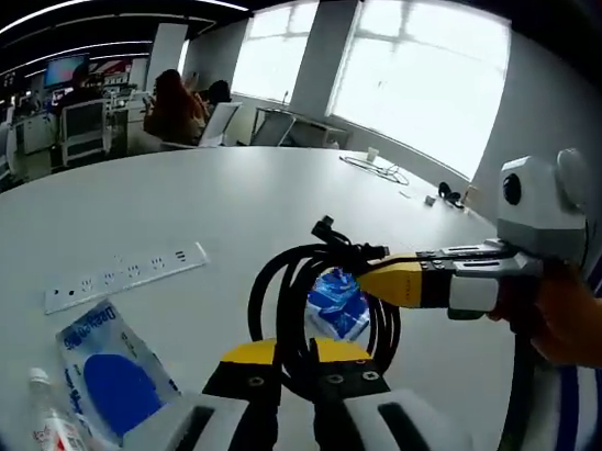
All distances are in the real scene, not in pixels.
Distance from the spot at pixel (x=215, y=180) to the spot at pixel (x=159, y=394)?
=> about 553mm
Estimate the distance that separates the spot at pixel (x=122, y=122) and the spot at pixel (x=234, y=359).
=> about 3032mm
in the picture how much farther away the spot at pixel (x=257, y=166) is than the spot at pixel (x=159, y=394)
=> about 632mm
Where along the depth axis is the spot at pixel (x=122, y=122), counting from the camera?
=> about 1908mm
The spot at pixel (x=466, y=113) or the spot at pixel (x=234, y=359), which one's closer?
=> the spot at pixel (x=234, y=359)
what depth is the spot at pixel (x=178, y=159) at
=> about 689mm
